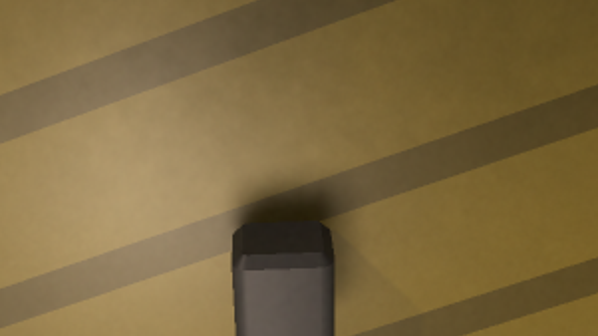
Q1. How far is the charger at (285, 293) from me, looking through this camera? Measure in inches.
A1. 7.7 in.

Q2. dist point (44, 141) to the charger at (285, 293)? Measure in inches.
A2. 2.5 in.

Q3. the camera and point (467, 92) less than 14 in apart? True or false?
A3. True.

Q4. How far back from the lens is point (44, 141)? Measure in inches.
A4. 7.7 in.

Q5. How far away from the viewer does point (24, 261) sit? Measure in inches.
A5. 8.3 in.

